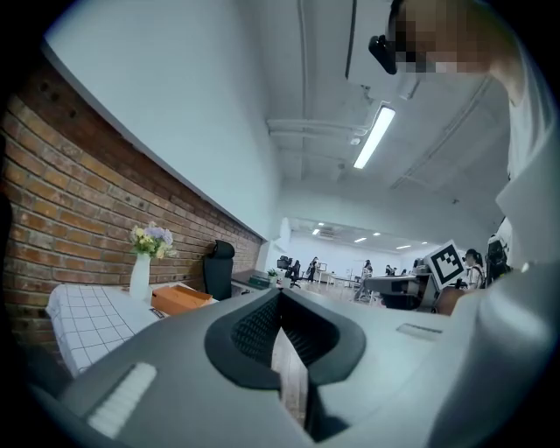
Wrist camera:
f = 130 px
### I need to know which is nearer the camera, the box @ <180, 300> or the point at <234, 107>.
The box @ <180, 300>

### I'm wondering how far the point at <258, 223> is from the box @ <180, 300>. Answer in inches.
63.8 inches

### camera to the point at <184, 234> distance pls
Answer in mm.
840 millimeters

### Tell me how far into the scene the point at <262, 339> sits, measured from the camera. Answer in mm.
76 millimeters

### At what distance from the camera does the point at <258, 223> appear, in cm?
206.9 centimeters

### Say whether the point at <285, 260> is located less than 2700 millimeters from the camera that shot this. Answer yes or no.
No

